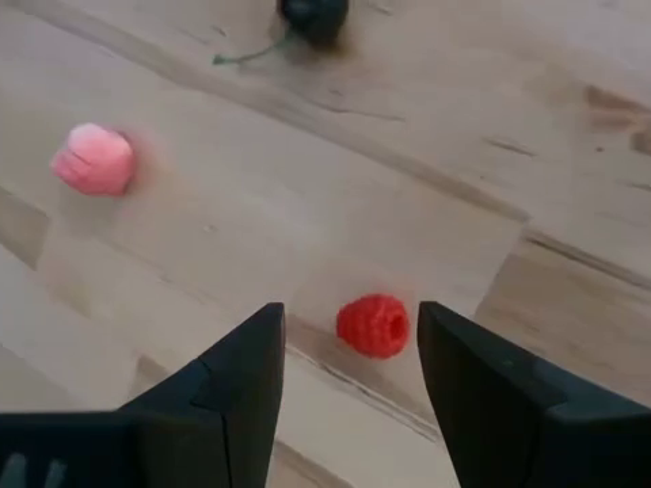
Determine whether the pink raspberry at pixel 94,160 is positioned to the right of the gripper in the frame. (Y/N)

N

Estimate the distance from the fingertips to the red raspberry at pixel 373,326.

approx. 4.8 centimetres

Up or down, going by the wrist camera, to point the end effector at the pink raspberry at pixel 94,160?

up

